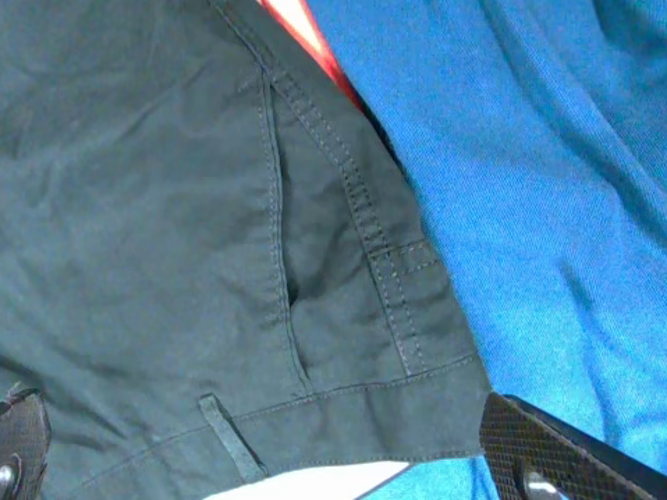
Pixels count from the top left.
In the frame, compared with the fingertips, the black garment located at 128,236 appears higher.
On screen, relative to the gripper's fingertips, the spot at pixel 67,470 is lower.
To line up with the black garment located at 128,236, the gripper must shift left.
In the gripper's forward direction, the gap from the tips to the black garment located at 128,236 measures 0.15 m.
